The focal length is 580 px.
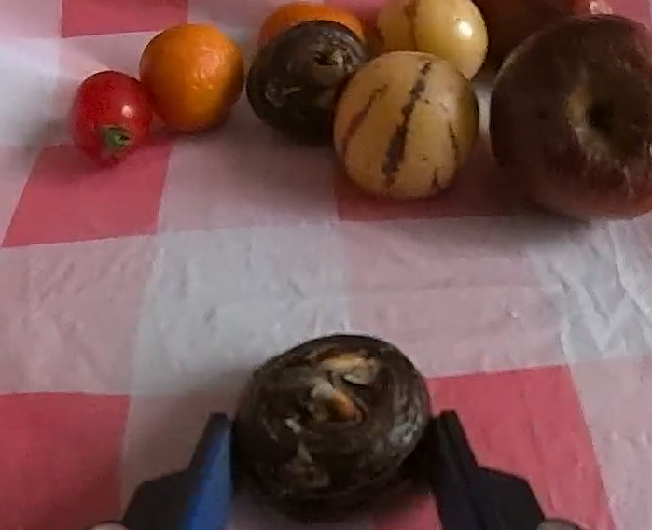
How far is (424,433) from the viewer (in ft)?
0.372

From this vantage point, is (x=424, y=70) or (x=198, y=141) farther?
(x=198, y=141)

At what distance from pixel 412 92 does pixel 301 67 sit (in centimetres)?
4.3

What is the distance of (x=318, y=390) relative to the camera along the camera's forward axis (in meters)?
0.110

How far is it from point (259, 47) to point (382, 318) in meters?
0.116

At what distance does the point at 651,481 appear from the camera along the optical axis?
0.118m

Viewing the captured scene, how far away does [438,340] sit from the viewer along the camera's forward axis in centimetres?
14.7

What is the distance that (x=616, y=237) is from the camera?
17.2cm

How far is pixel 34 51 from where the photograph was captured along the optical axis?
209 mm

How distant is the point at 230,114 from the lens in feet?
0.707

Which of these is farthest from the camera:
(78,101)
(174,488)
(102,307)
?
(78,101)

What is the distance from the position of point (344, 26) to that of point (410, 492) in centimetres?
14.7

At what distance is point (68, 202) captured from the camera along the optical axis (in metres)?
0.184

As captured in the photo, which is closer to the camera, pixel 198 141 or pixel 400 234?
pixel 400 234

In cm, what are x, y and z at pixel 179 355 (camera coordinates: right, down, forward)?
(-3.8, 2.3, 14.5)

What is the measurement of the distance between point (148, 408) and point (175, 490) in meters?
0.049

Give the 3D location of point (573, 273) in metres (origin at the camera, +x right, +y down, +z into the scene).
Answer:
(0.074, 0.002, 0.162)

